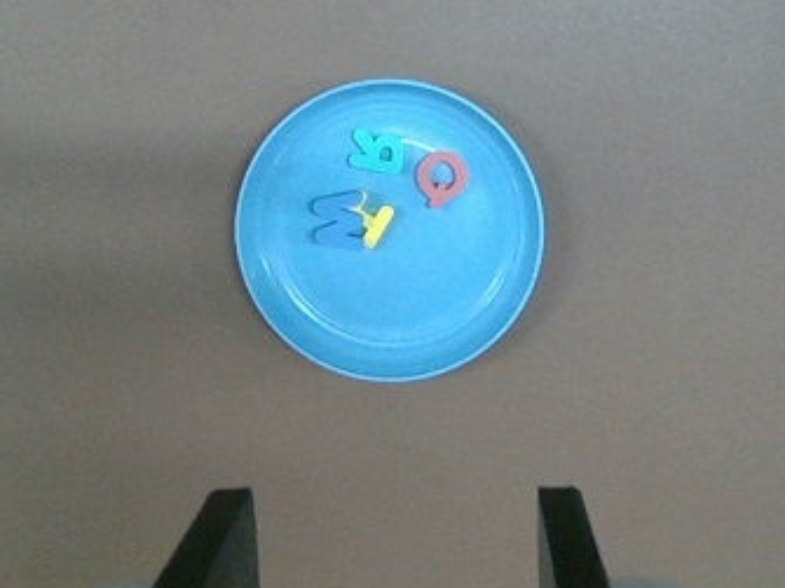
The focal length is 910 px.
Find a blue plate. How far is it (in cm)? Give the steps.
Pixel: (390, 209)
Opposite edges: (235, 230), (542, 230)
Size in pixels = 542 − 235 = 307 px
True size ≈ 19.7 cm
Depth = focal length × true size ÷ size in pixels = 910 × 19.7 ÷ 307 = 58.4 cm
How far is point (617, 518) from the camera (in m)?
0.638
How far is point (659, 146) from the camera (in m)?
0.597
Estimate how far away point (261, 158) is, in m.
0.574
